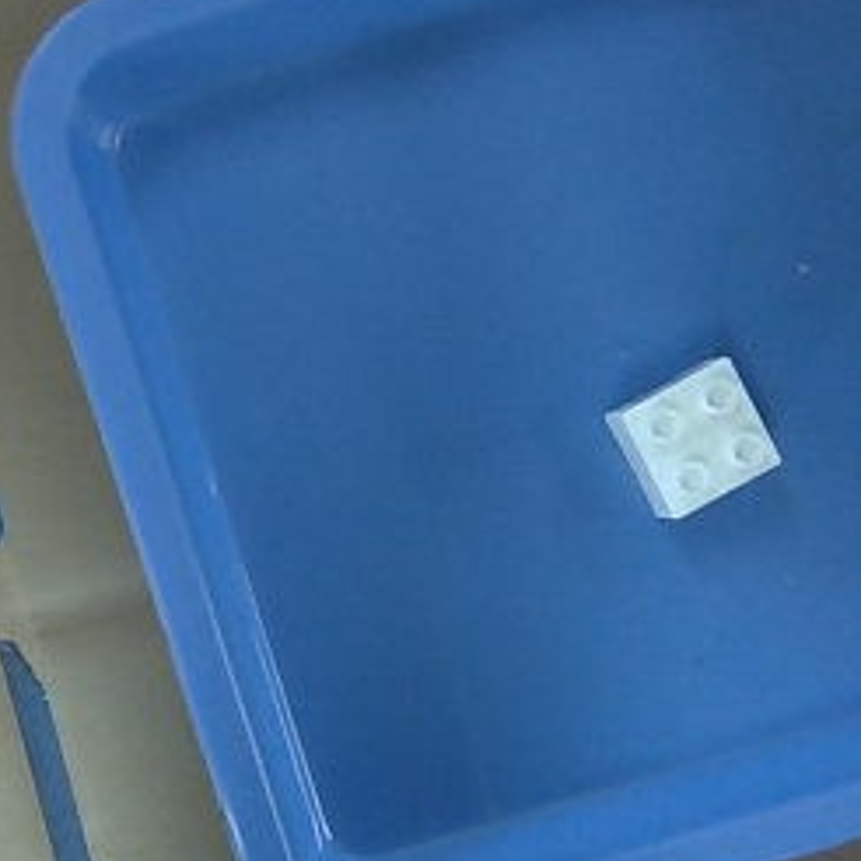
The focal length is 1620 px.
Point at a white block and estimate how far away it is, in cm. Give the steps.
Pixel: (694, 442)
Endpoints: (635, 469), (754, 410)
Span in the image = √((754 − 635)² + (469 − 410)²) = 133 px
Real span ≈ 3.5 cm
Distance = focal length × real span / span in the image = 1620 × 3.5 / 133 = 42.6 cm
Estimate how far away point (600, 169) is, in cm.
44.2
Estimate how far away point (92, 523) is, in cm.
45.5
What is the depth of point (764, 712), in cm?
45.8
